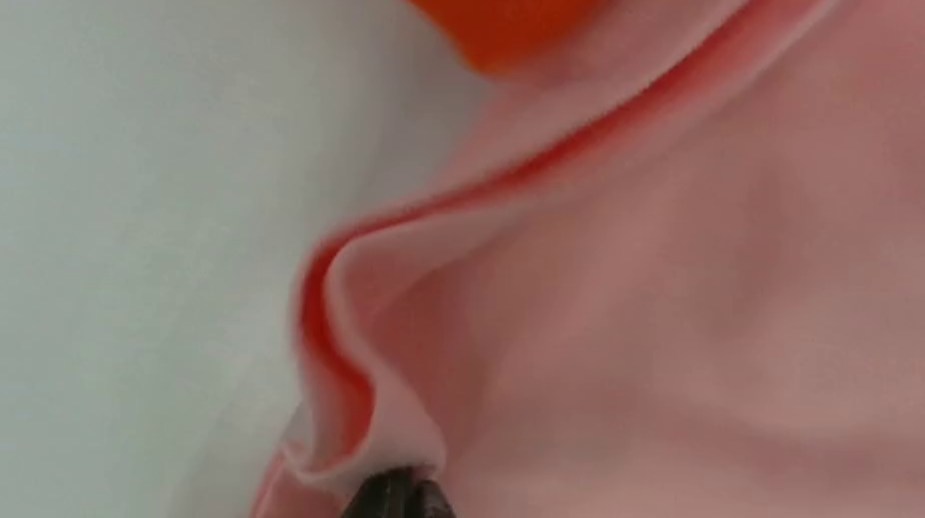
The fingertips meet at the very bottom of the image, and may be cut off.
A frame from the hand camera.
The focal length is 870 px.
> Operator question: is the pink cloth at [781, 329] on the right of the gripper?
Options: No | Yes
Yes
